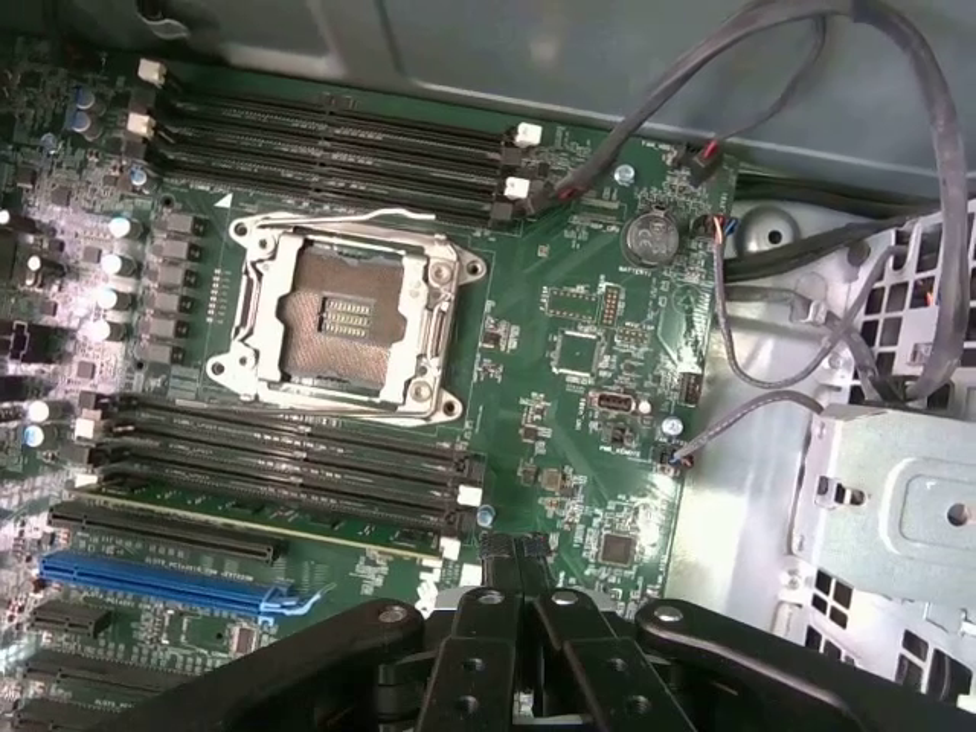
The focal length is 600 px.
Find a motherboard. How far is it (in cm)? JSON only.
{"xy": [307, 362], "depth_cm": 23.7}
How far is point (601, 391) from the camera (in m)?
0.238
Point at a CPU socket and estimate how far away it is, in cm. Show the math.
Position in the image: (346, 304)
Endpoints: (239, 300), (449, 335)
Span in the image = sqrt((449 - 239)^2 + (335 - 300)^2) = 213 px
True span: about 8.4 cm
Depth = focal length * true span / span in the image = 600 * 8.4 / 213 = 23.7 cm
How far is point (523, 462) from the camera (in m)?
0.239
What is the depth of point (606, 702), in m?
0.076
